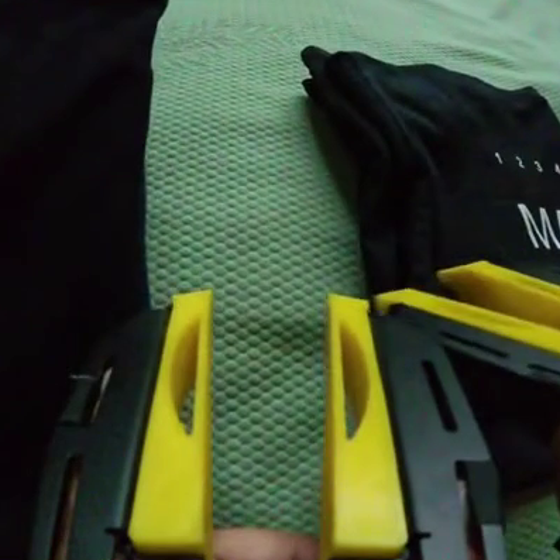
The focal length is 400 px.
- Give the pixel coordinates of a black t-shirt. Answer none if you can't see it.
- column 467, row 184
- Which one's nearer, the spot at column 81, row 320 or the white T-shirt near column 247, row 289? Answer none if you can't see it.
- none
